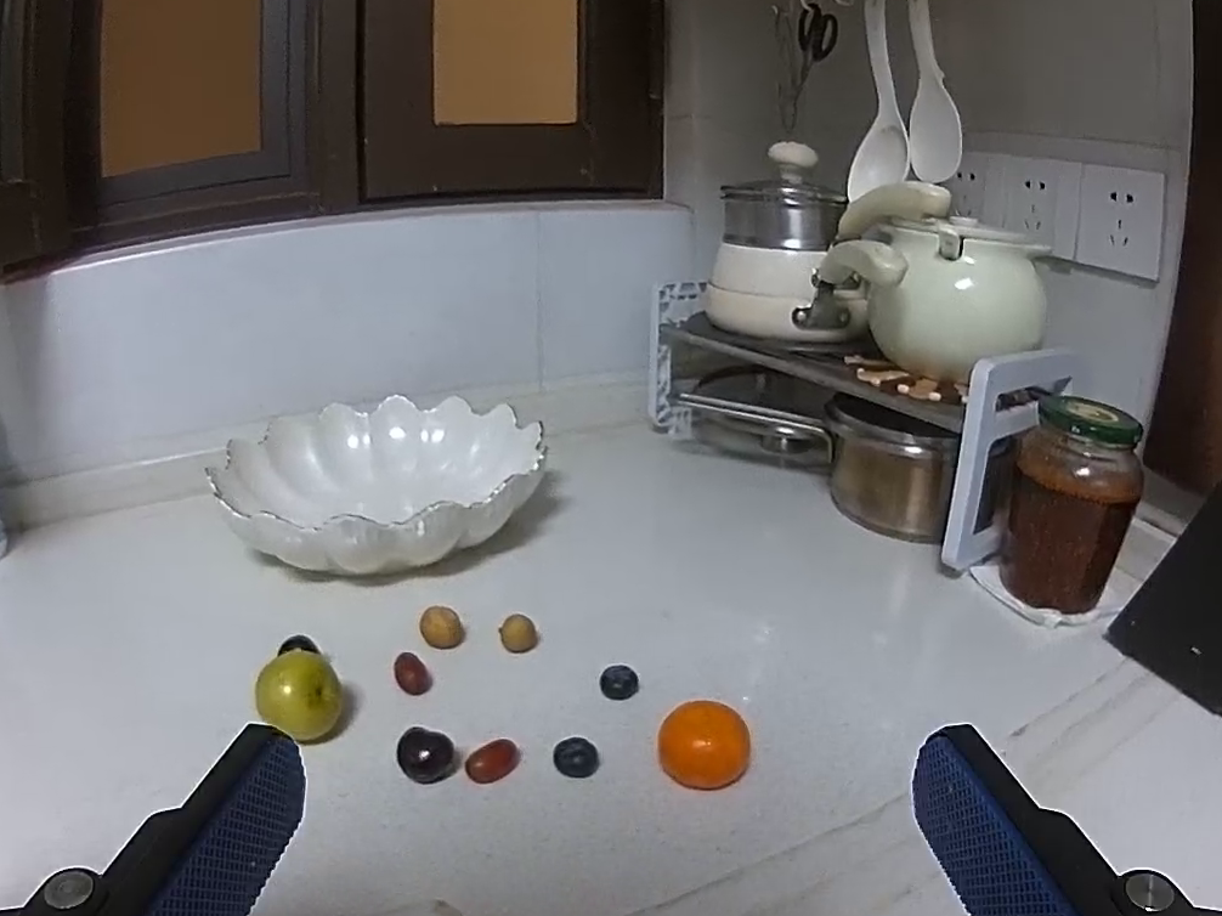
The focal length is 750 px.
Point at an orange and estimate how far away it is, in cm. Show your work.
Location: (702, 736)
Opposite edges: (658, 745), (750, 745)
Size in the image = 750 - 658 = 92 px
Actual size ≈ 4.4 cm
Distance = focal length * actual size / size in the image = 750 * 4.4 / 92 = 35.9 cm
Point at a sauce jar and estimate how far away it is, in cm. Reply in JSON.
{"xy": [1080, 474], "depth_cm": 43.8}
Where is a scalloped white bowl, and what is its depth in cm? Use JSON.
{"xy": [344, 490], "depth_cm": 66.3}
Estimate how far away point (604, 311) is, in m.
0.811
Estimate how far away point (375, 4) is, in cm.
62.7
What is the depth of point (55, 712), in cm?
36.5
